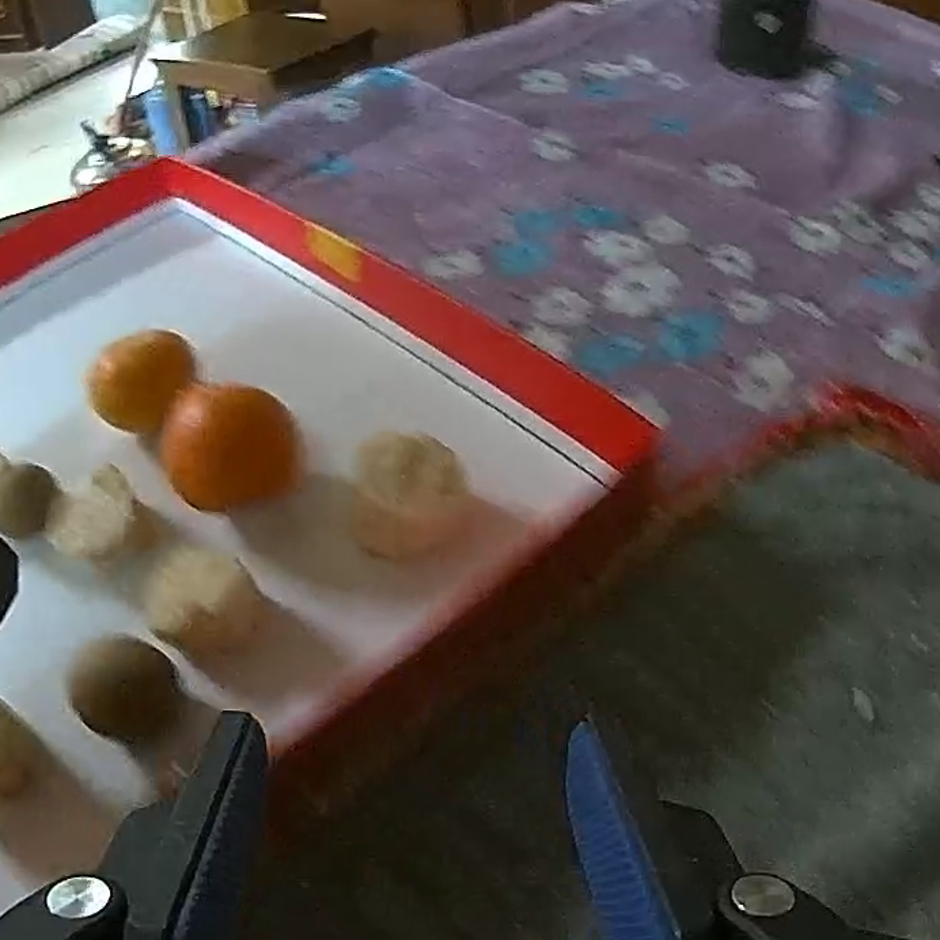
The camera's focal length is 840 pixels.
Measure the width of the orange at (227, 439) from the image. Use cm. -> Roughly 4 cm
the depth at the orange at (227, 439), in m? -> Roughly 0.20 m
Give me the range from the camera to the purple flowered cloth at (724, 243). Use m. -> Roughly 0.29 m
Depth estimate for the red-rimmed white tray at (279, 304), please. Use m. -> Roughly 0.28 m
